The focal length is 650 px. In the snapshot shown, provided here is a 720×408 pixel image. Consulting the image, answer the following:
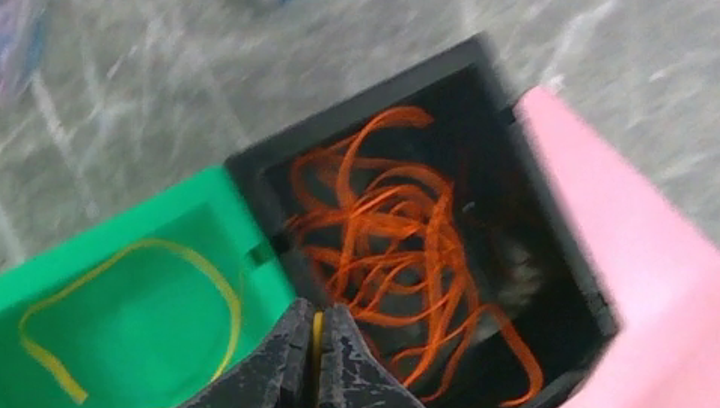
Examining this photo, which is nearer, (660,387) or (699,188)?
(660,387)

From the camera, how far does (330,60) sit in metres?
0.328

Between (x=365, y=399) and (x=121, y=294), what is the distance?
0.719 feet

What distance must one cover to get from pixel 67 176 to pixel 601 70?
30.0 cm

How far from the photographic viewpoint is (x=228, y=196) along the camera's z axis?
0.736ft

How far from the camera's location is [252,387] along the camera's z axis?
3.59 inches

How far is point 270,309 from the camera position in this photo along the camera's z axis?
227 mm

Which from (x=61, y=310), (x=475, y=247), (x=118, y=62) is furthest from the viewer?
(x=475, y=247)

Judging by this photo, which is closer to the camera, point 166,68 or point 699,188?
point 166,68

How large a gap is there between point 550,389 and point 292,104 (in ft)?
0.601

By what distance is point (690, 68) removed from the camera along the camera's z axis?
0.417 m

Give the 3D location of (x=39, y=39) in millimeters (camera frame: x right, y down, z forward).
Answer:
(-134, -68, 271)

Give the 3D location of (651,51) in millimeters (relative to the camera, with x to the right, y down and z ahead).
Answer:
(179, -93, 407)

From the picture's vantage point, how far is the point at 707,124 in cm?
41.8

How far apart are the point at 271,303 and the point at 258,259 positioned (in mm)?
16

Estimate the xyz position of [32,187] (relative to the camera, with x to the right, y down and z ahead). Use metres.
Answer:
(-0.139, -0.007, 0.273)

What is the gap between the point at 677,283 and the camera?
398 millimetres

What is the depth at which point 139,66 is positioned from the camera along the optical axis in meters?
0.294

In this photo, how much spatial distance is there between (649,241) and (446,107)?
7.17 inches

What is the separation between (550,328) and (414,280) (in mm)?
69

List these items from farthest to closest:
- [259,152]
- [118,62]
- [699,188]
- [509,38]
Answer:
[699,188] > [509,38] > [118,62] > [259,152]

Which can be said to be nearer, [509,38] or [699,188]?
[509,38]

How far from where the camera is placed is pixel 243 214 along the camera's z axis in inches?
8.88
